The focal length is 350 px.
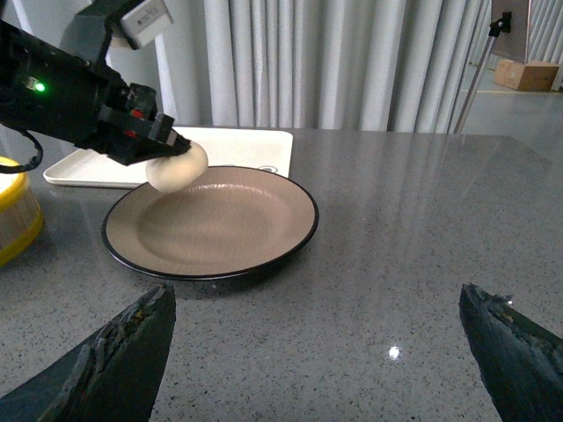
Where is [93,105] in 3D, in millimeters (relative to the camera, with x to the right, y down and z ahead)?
(-144, -84, 266)

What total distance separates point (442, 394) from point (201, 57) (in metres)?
0.72

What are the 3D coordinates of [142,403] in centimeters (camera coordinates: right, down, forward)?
(-3.4, 4.5, 8.4)

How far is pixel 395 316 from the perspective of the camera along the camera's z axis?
30.6 cm

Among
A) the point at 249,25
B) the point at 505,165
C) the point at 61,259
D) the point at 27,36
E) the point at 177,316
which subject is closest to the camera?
the point at 27,36

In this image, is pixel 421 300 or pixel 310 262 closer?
pixel 421 300

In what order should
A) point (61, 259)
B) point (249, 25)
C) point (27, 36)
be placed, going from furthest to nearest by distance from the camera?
1. point (249, 25)
2. point (61, 259)
3. point (27, 36)

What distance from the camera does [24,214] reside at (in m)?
0.38

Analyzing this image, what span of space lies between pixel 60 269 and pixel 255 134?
44.8 cm

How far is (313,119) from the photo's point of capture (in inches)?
31.56

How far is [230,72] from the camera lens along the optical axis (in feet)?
2.35

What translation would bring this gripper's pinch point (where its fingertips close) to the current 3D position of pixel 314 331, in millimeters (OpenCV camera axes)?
(19, 74, 189)

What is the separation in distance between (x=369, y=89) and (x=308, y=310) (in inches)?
23.20

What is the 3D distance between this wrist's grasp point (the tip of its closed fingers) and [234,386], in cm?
18.1

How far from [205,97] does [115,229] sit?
0.52 metres

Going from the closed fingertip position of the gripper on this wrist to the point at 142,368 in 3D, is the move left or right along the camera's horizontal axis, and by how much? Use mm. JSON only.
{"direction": "left", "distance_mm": 41}

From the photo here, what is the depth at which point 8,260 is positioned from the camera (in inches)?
14.35

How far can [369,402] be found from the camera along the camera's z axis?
0.24 m

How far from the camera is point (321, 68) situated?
2.427 feet

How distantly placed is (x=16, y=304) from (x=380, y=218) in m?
0.40

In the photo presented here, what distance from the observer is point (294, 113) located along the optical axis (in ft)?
2.53

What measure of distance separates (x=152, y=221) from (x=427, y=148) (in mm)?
544

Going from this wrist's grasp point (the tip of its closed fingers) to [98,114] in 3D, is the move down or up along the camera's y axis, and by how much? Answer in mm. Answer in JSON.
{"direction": "up", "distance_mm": 101}

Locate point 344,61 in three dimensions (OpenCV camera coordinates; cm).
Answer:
(12.8, -31.5, 71.5)

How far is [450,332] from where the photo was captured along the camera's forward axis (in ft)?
0.96

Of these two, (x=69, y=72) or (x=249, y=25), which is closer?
(x=69, y=72)

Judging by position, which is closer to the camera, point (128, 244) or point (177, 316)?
point (177, 316)
